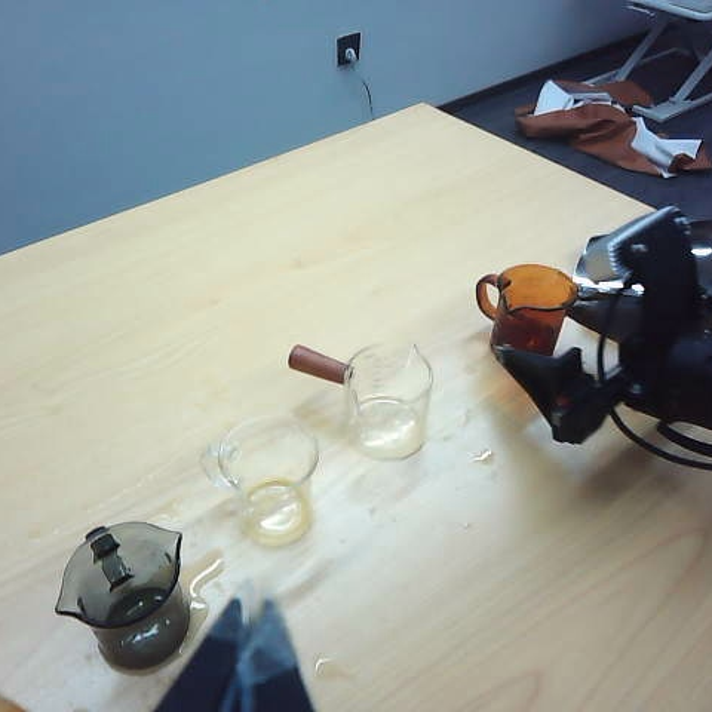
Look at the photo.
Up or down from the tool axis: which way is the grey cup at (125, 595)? down
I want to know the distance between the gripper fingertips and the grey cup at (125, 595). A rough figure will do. approx 13 inches
